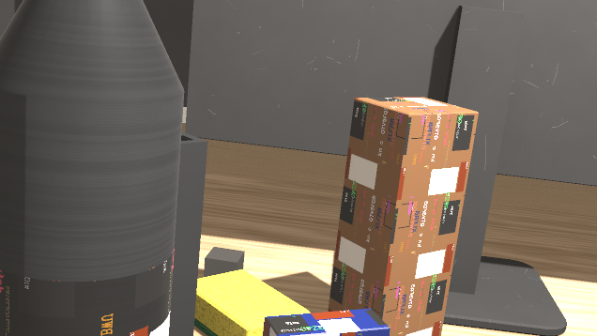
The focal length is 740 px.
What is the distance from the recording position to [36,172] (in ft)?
0.992

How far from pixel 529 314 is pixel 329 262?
0.214m

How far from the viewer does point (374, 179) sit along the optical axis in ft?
1.779

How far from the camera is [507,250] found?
0.876 meters

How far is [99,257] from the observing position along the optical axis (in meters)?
0.316

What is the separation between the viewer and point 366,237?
55.4 centimetres

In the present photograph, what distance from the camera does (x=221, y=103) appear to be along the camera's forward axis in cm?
71.2

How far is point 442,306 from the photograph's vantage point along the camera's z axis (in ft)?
1.937

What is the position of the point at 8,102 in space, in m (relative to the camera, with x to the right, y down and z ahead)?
(-0.115, -0.026, 0.299)

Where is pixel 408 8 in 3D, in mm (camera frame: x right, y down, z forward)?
(102, -146, 675)

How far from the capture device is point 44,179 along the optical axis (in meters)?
0.303

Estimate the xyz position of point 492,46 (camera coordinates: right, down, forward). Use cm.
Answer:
(17.3, -10.9, 65.1)

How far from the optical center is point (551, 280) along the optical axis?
31.31 inches
